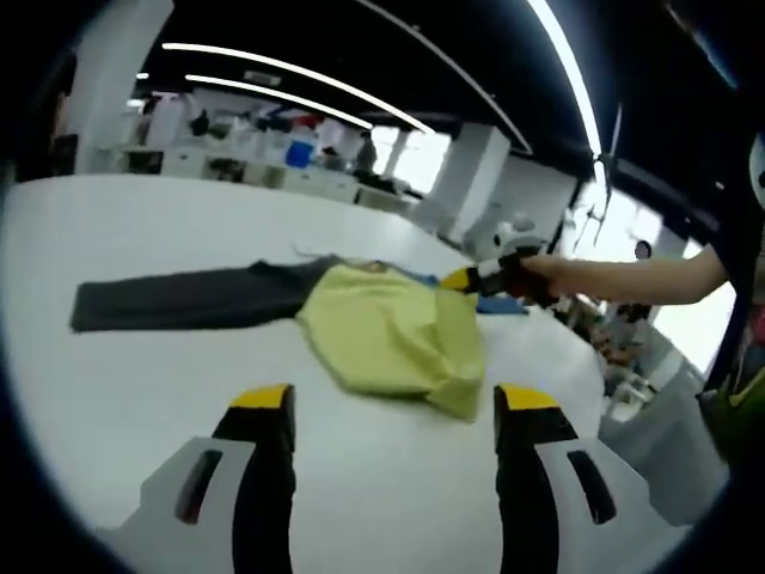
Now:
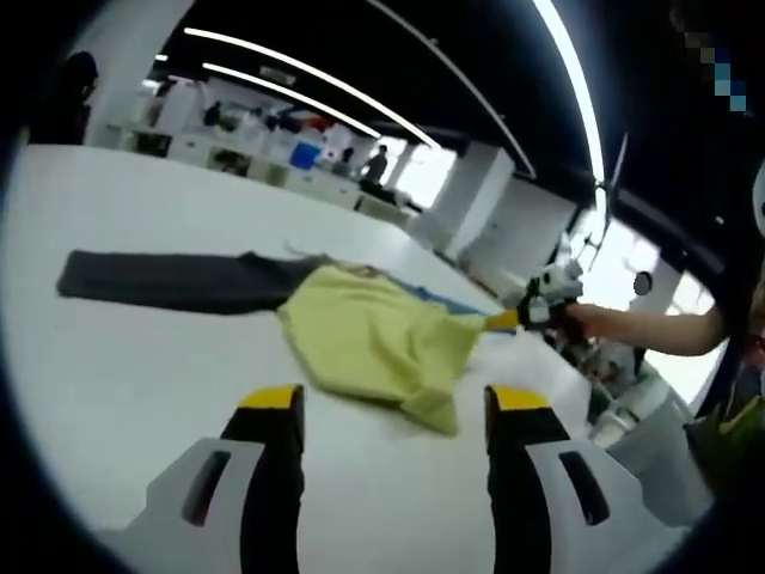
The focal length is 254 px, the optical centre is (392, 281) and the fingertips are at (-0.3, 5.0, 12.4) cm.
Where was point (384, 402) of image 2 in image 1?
[409, 396]
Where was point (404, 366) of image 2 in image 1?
[426, 357]
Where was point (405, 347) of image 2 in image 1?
[424, 338]
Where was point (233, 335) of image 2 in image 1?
[253, 347]
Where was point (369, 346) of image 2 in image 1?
[389, 341]
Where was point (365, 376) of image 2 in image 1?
[387, 371]
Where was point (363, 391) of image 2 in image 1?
[387, 387]
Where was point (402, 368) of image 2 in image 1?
[424, 360]
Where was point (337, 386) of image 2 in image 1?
[361, 385]
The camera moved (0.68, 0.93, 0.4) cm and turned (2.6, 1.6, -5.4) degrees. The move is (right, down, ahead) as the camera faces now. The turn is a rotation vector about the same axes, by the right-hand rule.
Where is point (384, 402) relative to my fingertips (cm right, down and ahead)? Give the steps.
Same point in image 1: (409, 396)
Lens distortion: small
Corrected for the turn = (409, 396) rotated by (-2.6, -1.6, 5.4) degrees = (391, 411)
Shift in y = 411 - 402 = 9 px, too small to triangulate
Depth: about 23.6 cm
Right of the camera: about -0.8 cm
Down from the camera: about 12.2 cm
From the fingertips = (right, down, depth) - fingertips = (-0.8, 12.2, 23.6) - (-0.3, 5.0, 12.4) = (-0.5, 7.2, 11.2) cm
Between the fingers? no
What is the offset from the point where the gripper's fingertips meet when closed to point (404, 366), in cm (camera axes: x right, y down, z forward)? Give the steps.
Same point in image 1: (426, 357)
Lens distortion: small
Corrected for the turn = (426, 357) rotated by (-2.6, -1.6, 5.4) degrees = (411, 372)
Shift in x = 411 - 404 = 7 px, too small to triangulate
Depth: about 26.3 cm
Right of the camera: about 1.3 cm
Down from the camera: about 9.1 cm
From the fingertips = (right, down, depth) - fingertips = (1.3, 9.1, 26.3) - (-0.3, 5.0, 12.4) = (1.6, 4.1, 13.9) cm
Between the fingers? no
